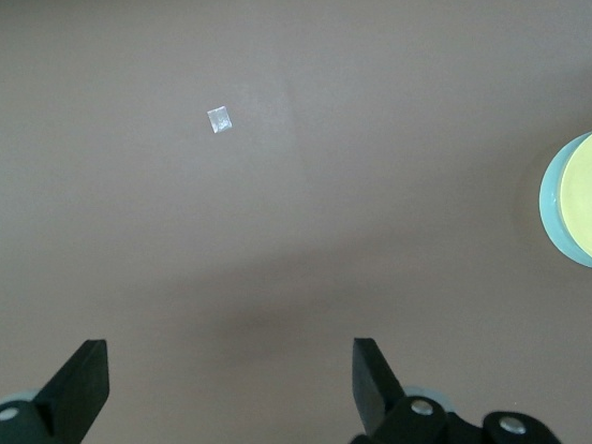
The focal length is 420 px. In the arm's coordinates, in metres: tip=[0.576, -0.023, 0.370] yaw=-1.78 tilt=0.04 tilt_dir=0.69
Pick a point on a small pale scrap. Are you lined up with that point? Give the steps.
Small pale scrap: pixel (218, 116)
Going straight down, the gripper lands at: (258, 221)
Gap right in the picture ~ -0.050 m
Gap up in the picture ~ 0.136 m
Picture right, in the arm's axes = (cos(yaw), sin(yaw)) = (cos(-1.78), sin(-1.78)) = (-0.208, -0.978)
Picture up, in the arm's axes = (-sin(yaw), cos(yaw)) = (0.978, -0.208)
Move = gap right * picture right + gap up * picture up = -0.050 * (-0.208, -0.978) + 0.136 * (0.978, -0.208) = (0.143, 0.021) m
New position = tip + move = (0.576, -0.023) + (0.143, 0.021) = (0.719, -0.002) m
Distance to move = sqrt(0.143**2 + 0.021**2) = 0.145 m
Lined up (within 0.02 m)? 0.145 >= 0.02, so no
